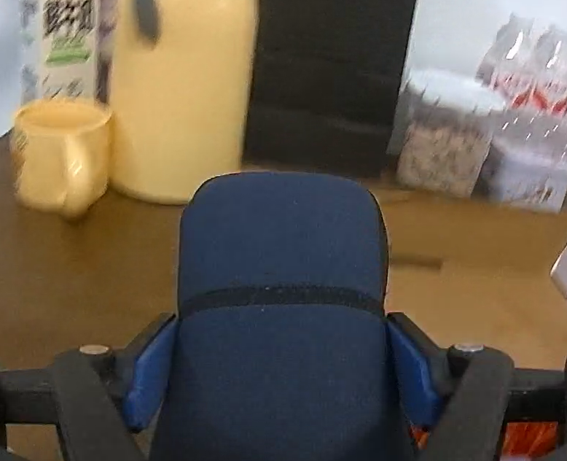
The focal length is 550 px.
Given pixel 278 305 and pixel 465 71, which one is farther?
pixel 465 71

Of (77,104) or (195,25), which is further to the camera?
(77,104)

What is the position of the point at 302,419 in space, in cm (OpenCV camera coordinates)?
(0.4, 4.3, 11.9)

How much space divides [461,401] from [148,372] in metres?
0.064

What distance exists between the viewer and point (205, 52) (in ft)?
1.482

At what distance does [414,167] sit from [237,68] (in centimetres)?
24.9

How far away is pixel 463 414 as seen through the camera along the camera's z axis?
8.0 centimetres

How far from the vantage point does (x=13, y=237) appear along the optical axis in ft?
1.366

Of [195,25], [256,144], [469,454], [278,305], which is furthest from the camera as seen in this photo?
[256,144]

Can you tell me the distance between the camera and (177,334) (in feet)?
0.450

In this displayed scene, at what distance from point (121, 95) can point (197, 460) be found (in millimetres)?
418

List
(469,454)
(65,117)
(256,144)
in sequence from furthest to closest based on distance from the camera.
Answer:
(256,144)
(65,117)
(469,454)

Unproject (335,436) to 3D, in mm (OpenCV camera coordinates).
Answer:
(12, 47, 117)

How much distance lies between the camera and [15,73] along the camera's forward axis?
0.709m

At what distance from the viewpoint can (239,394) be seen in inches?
4.88

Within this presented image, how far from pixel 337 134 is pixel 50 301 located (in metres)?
0.378

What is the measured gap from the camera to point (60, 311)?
13.86 inches

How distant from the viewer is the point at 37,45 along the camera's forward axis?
505 millimetres

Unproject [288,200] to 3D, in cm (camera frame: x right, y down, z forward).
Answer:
(0.2, -0.9, 17.2)

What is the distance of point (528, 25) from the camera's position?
2.027ft

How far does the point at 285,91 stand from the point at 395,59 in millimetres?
129

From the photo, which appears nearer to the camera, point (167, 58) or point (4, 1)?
point (167, 58)

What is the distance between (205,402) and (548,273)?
0.452 metres
